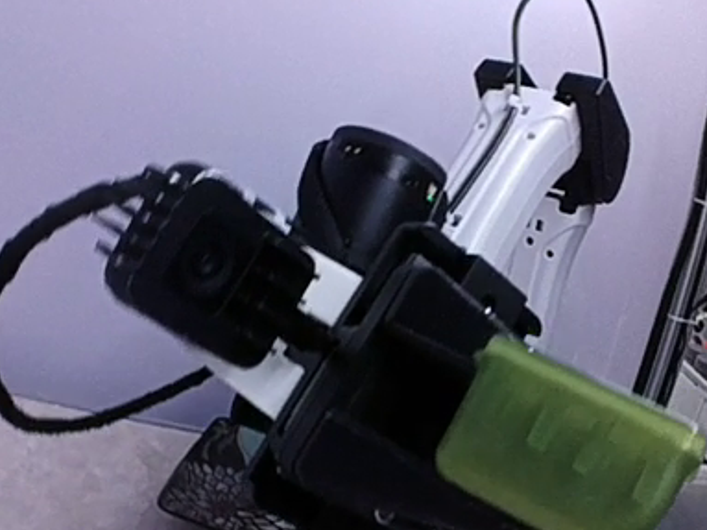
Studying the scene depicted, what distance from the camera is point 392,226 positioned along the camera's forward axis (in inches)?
10.71

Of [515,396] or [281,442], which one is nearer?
[515,396]

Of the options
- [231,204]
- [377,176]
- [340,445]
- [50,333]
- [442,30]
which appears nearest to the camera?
[231,204]

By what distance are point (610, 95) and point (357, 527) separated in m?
0.336

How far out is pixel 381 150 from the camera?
0.275m

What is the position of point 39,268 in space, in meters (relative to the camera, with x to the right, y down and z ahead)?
(-0.397, -0.003, 0.763)

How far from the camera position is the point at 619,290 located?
2.446 feet

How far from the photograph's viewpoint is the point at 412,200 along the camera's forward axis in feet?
0.914

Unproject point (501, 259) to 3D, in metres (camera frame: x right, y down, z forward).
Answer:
(0.081, -0.004, 0.353)

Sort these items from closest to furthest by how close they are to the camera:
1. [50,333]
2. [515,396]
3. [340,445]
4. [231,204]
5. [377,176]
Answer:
[515,396]
[231,204]
[340,445]
[377,176]
[50,333]

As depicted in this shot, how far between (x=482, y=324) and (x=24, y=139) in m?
0.731

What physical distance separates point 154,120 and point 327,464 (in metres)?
0.633

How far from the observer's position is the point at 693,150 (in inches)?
27.52

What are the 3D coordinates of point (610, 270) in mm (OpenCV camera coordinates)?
(306, 2, 740)

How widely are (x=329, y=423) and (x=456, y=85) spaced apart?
1.939 ft

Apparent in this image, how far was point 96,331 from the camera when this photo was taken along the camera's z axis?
780 mm

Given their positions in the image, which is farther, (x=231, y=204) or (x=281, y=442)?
(x=281, y=442)

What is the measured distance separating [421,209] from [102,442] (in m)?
0.527

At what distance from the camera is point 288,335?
18.6 centimetres

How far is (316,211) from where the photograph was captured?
0.274 m

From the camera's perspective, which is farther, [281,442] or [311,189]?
[311,189]

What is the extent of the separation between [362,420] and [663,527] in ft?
2.092

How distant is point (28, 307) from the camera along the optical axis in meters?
0.776
